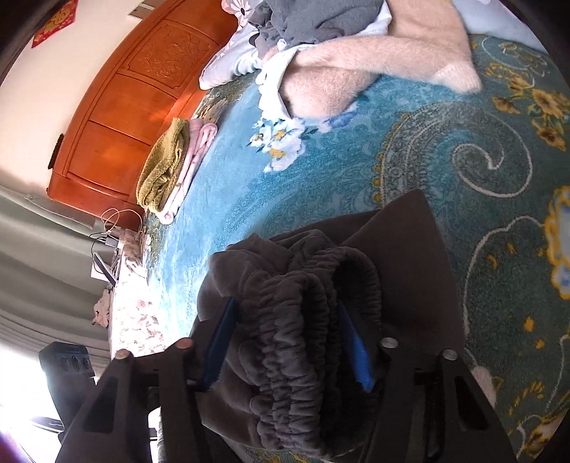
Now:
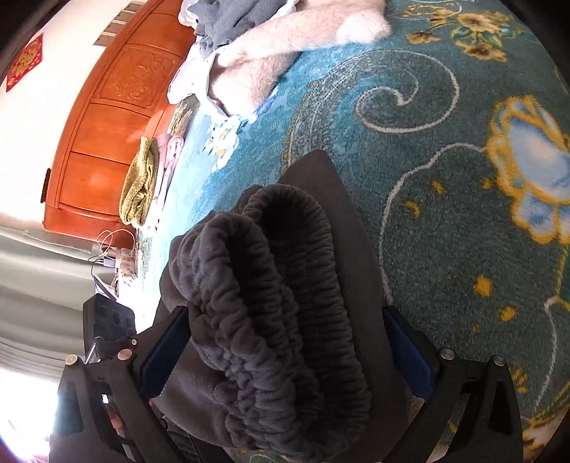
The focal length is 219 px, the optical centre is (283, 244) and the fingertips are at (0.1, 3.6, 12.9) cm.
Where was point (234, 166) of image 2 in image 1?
[300, 173]
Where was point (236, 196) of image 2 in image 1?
[306, 208]
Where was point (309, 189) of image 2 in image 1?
[412, 230]
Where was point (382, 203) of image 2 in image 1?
[470, 252]
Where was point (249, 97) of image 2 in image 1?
[326, 106]
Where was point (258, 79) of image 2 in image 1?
[341, 90]
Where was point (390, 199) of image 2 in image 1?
[477, 251]
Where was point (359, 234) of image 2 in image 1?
[449, 275]
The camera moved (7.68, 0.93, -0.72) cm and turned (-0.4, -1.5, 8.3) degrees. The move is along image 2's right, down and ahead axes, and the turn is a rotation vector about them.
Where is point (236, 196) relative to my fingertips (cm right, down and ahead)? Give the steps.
Match in image 1: (306, 208)
Lens distortion: small
Corrected for the turn = (306, 208) rotated by (0.4, 1.5, -8.3) degrees = (306, 203)
Disparity in x = 306 − 236 = 70 px
Pixels from centre = 306 − 283 = 23 px
Depth = (focal length × move right − pixels from centre × move ahead) / disparity = (219 × 7.68 − 23 × (-0.72)) / 70 = (1681.92 − (-16.56)) / 70 = 1698.48 / 70 = 24.3 cm
Right of the camera ≈ -5.5 cm
Down from the camera ≈ -5.5 cm
From the fingertips = (right, down, depth) − fingertips = (-5.5, -5.5, 24.3) − (0.1, 3.6, 12.9) = (-5.6, -9.1, 11.4) cm
Would closing now pinch that exact spot? no
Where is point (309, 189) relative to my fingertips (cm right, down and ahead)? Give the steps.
Match in image 1: (412, 230)
Lens distortion: too large to triangulate
Estimated depth ≈ 13.9 cm
Right of the camera = (x − centre x) × depth / focal length = (309 − 283) × 13.9 / 219 = 1.7 cm
Down from the camera = (y − centre y) × depth / focal length = (189 − 244) × 13.9 / 219 = -3.5 cm
From the fingertips = (right, down, depth) − fingertips = (1.7, -3.5, 13.9) − (0.1, 3.6, 12.9) = (1.6, -7.1, 1.0) cm
Would closing now pinch that exact spot? no
